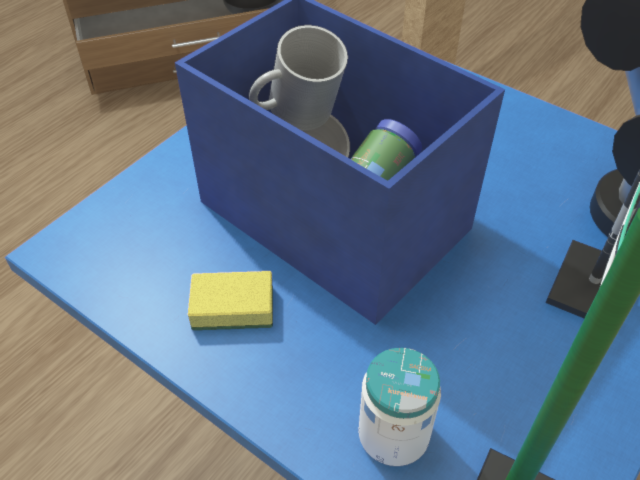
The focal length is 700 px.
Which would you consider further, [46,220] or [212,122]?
[46,220]

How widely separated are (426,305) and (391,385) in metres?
0.213

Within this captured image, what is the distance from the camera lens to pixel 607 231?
884 mm

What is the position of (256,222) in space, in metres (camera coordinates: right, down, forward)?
(-0.078, -0.022, 0.859)

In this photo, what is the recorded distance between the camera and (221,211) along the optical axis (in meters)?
0.909

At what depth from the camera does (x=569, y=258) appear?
2.789 ft

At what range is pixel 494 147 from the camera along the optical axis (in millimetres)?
1008

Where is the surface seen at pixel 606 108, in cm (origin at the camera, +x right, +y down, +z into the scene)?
(99.5, -45.7, 242.0)

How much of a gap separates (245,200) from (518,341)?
35.9 centimetres

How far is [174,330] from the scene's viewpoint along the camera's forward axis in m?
0.800

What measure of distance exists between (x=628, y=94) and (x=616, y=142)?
185.2cm

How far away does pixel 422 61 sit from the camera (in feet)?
2.574

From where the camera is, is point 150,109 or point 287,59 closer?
point 287,59

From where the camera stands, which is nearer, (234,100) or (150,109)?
(234,100)

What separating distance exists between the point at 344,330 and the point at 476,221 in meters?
0.245

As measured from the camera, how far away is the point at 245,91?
34.58 inches

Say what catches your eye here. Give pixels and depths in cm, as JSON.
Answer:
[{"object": "jar", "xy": [398, 406], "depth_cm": 61.2}]

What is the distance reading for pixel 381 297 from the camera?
77.2 centimetres
